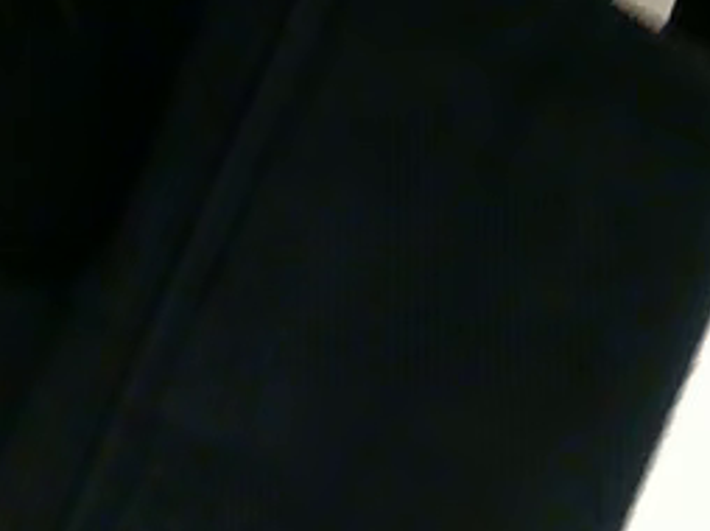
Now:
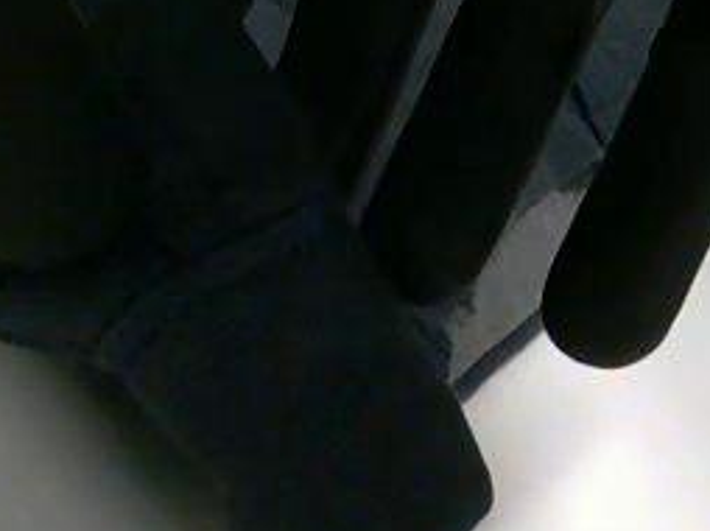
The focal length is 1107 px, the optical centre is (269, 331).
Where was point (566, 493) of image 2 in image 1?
out of view
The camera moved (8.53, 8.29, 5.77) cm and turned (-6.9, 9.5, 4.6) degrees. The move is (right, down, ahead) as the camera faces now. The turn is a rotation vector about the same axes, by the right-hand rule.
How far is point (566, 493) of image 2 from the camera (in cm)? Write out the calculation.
In image 1: out of view, so can't triangulate
Depth ~ 19.2 cm
